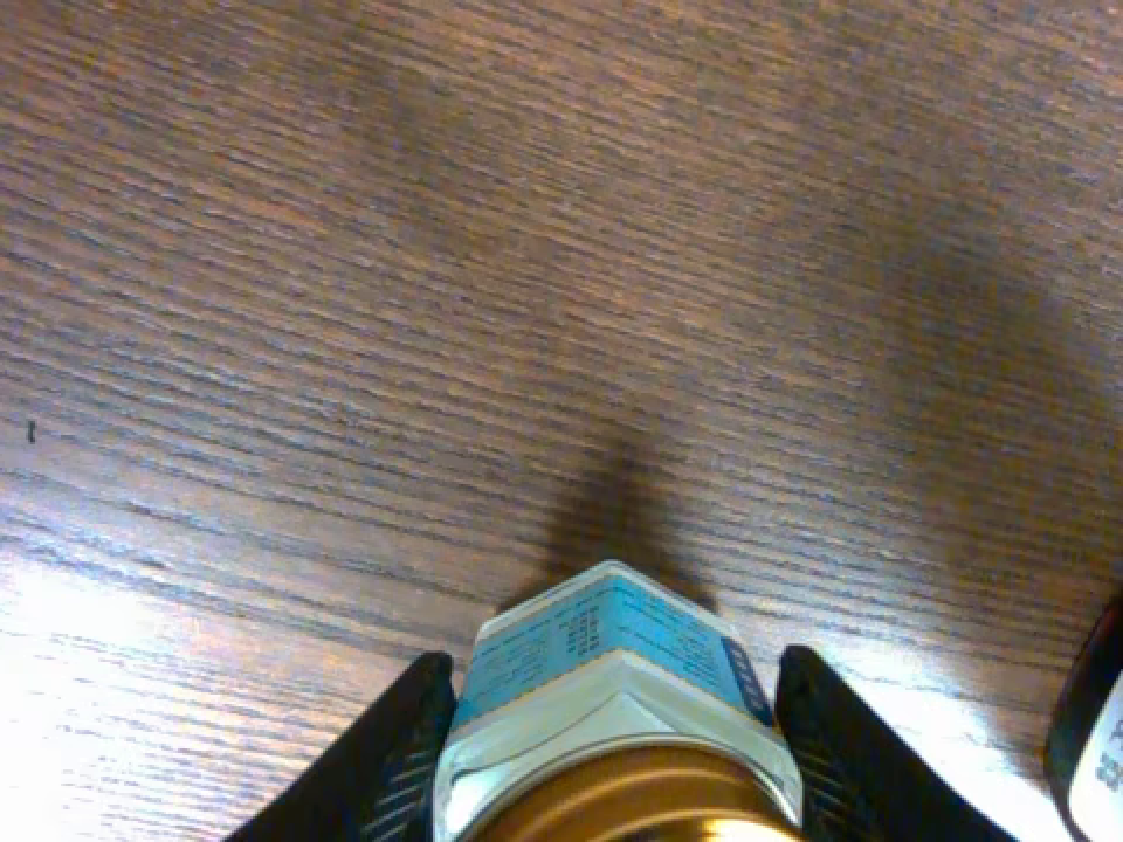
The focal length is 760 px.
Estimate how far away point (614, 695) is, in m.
0.081
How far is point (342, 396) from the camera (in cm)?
10.7
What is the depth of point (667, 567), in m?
0.115
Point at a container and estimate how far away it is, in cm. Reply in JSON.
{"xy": [614, 688], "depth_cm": 8.2}
